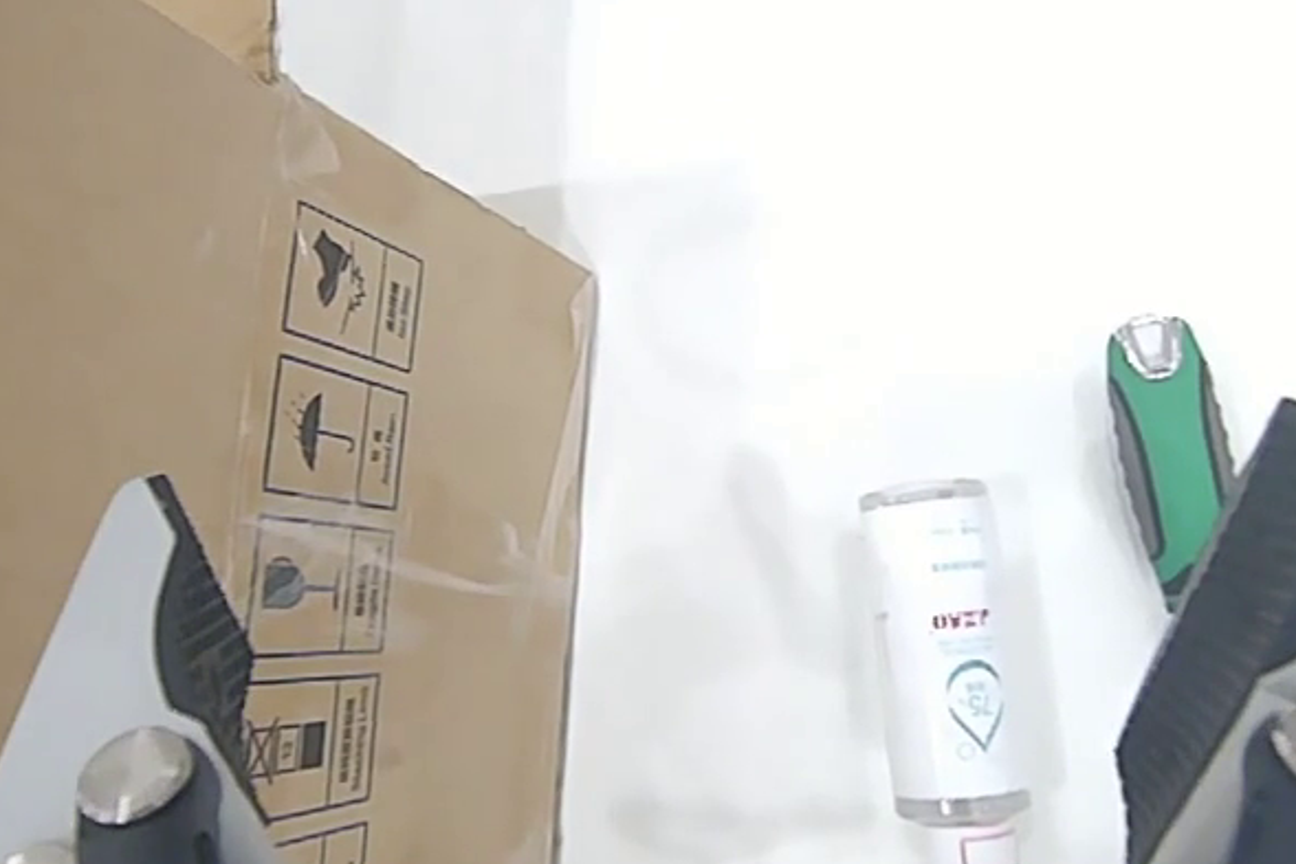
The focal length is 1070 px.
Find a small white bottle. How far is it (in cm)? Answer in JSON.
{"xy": [931, 535], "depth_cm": 31.0}
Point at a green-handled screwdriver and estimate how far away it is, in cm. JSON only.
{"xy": [1167, 414], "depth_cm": 29.6}
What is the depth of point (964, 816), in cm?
28.9
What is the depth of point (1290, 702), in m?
0.078
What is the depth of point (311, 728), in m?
0.255
